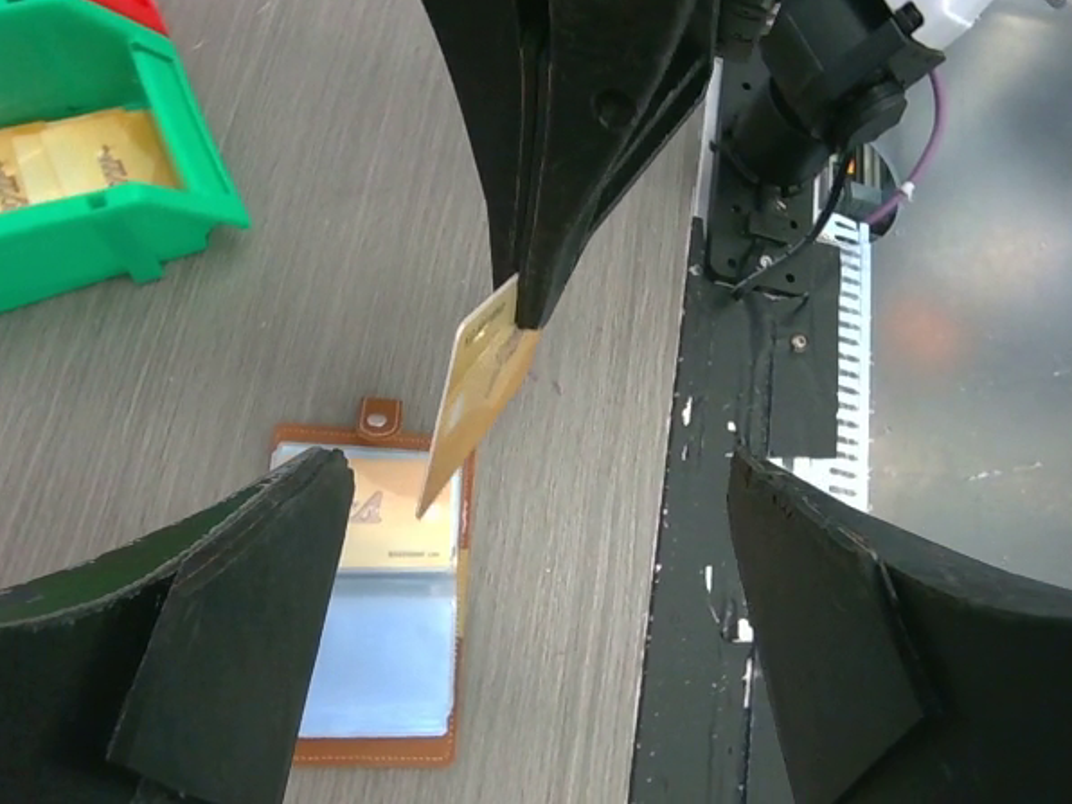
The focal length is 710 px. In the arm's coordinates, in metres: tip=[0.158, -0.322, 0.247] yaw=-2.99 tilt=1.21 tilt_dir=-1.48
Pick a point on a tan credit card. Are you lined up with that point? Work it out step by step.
Tan credit card: pixel (491, 355)
Going straight down, the gripper lands at: (460, 554)
Offset right in the picture ≈ -0.008 m (as if seen from straight overhead; perspective puts the point's pixel right of the landing spot)
Offset up in the picture ≈ 0.031 m
Picture right, in the arm's axes = (cos(yaw), sin(yaw)) = (cos(-2.99), sin(-2.99)) = (-0.989, -0.151)
Picture up, in the arm's axes = (-sin(yaw), cos(yaw)) = (0.151, -0.989)
Move = offset right × picture right + offset up × picture up = -0.008 × (-0.989, -0.151) + 0.031 × (0.151, -0.989) = (0.013, -0.029) m
New position = tip + move = (0.158, -0.322) + (0.013, -0.029) = (0.171, -0.351) m
Distance to move = √(0.013² + (-0.029)²) = 0.032 m
Lined up (within 0.02 m)? 0.032 ≥ 0.02, so no
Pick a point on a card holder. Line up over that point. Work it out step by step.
Card holder: pixel (380, 709)
Going straight down, the gripper lands at: (460, 554)
Offset right in the picture ≈ -0.035 m
Offset up in the picture ≈ -0.072 m
Picture right, in the arm's axes = (cos(yaw), sin(yaw)) = (cos(-2.99), sin(-2.99)) = (-0.989, -0.151)
Picture up, in the arm's axes = (-sin(yaw), cos(yaw)) = (0.151, -0.989)
Move = offset right × picture right + offset up × picture up = -0.035 × (-0.989, -0.151) + (-0.072) × (0.151, -0.989) = (0.024, 0.076) m
New position = tip + move = (0.158, -0.322) + (0.024, 0.076) = (0.182, -0.246) m
Distance to move = √(0.024² + 0.076²) = 0.080 m
Already lined up (within 0.02 m)? 0.080 ≥ 0.02, so no
